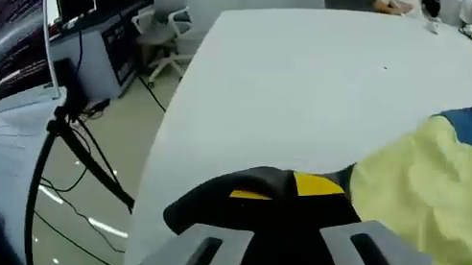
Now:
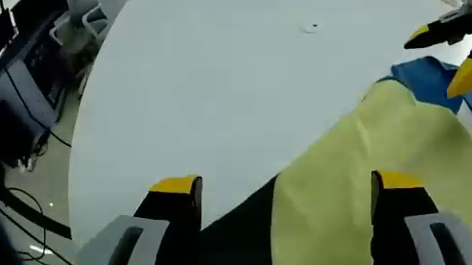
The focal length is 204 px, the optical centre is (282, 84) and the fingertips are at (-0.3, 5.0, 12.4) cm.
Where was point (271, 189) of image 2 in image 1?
[349, 174]
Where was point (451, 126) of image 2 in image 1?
out of view
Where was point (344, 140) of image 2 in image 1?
[401, 153]
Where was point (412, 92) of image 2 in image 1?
[455, 132]
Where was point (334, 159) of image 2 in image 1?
[389, 164]
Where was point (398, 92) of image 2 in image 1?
[445, 128]
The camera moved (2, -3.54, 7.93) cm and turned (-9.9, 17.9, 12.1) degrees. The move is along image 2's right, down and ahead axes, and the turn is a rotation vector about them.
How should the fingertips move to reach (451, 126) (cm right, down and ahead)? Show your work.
In image 1: out of view, so can't triangulate
Depth ≈ 22.0 cm
Right of the camera ≈ 25.0 cm
Down from the camera ≈ 6.2 cm
Offset = (right, down, depth) - fingertips = (25.0, 6.2, 22.0) - (-0.3, 5.0, 12.4) = (25.3, 1.2, 9.6) cm
Would closing now pinch that exact spot? no
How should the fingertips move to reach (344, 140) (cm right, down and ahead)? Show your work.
In image 1: (401, 153)
Lens distortion: too large to triangulate
Depth ≈ 20.7 cm
Right of the camera ≈ 6.7 cm
Down from the camera ≈ 6.1 cm
Offset = (right, down, depth) - fingertips = (6.7, 6.1, 20.7) - (-0.3, 5.0, 12.4) = (7.0, 1.1, 8.3) cm
Would closing now pinch that exact spot? no
